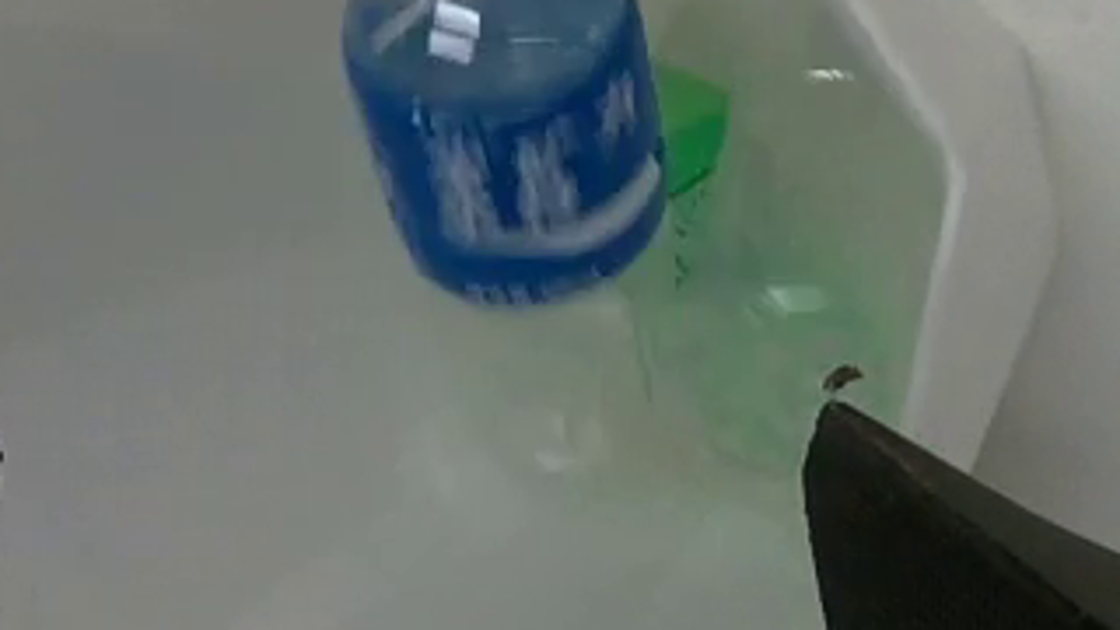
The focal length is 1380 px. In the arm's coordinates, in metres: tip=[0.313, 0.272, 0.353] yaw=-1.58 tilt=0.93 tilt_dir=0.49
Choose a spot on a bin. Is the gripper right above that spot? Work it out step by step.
Bin: at (176, 565)
Where the gripper would land: (1009, 230)
Offset right in the image ≈ -0.131 m
Offset up in the image ≈ -0.067 m
Image right, in the arm's axes = (cos(yaw), sin(yaw)) = (cos(-1.58), sin(-1.58)) = (-0.009, -1.000)
Image up, in the arm's axes = (-sin(yaw), cos(yaw)) = (1.000, -0.009)
Move = offset right × image right + offset up × image up = -0.131 × (-0.009, -1.000) + (-0.067) × (1.000, -0.009) = (-0.066, 0.132) m
New position = tip + move = (0.313, 0.272) + (-0.066, 0.132) = (0.247, 0.404) m
Distance to move = √((-0.066)² + 0.132²) = 0.148 m
Lined up (within 0.02 m)? 0.148 ≥ 0.02, so no
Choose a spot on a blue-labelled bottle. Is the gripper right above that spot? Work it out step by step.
Blue-labelled bottle: at (505, 124)
Where the gripper would land: (1009, 230)
Offset right in the image ≈ -0.050 m
Offset up in the image ≈ 0.033 m
Image right, in the arm's axes = (cos(yaw), sin(yaw)) = (cos(-1.58), sin(-1.58)) = (-0.009, -1.000)
Image up, in the arm's axes = (-sin(yaw), cos(yaw)) = (1.000, -0.009)
Move = offset right × image right + offset up × image up = -0.050 × (-0.009, -1.000) + 0.033 × (1.000, -0.009) = (0.033, 0.050) m
New position = tip + move = (0.313, 0.272) + (0.033, 0.050) = (0.346, 0.322) m
Distance to move = √(0.033² + 0.050²) = 0.060 m
Lined up (within 0.02 m)? 0.060 ≥ 0.02, so no
